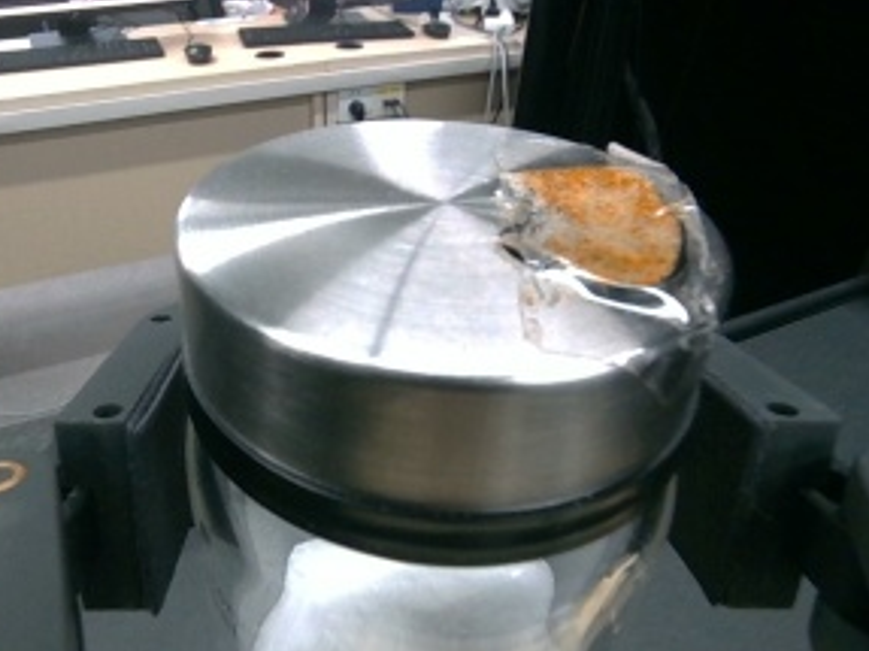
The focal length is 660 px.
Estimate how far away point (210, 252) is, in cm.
6.8
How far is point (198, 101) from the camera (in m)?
1.47
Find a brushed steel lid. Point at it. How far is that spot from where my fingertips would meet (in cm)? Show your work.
Where the fingertips would meet: at (408, 335), depth ≈ 11.4 cm
Brushed steel lid: at (440, 380), depth ≈ 5.4 cm
Forward = object depth − fingertip depth = 5.4 − 11.4 = -6.0 cm
Right of the fingertips ≈ -0.2 cm
Down from the fingertips ≈ 0.0 cm
Straight-line distance = √(forward² + right² + down²) = √((-6.0)² + (-0.2)² + 0.0²) = 6.0 cm
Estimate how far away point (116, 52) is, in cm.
160.1
